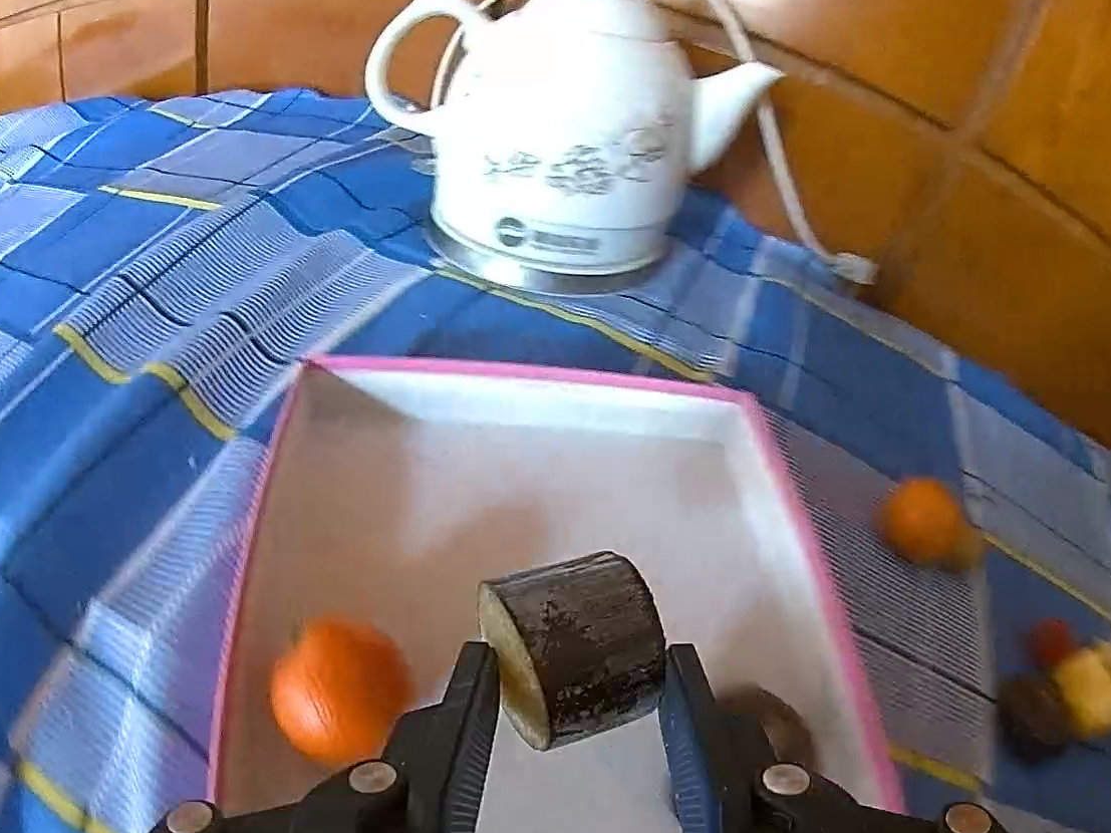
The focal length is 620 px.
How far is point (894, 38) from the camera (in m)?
0.313
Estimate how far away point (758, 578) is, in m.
0.232
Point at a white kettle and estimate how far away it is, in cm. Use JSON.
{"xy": [571, 130], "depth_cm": 26.8}
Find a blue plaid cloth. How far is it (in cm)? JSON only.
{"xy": [58, 557], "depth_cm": 15.9}
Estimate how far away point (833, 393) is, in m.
0.334
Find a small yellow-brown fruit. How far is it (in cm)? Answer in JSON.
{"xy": [1090, 678], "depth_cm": 21.5}
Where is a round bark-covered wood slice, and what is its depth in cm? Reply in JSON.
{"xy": [577, 633], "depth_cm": 11.1}
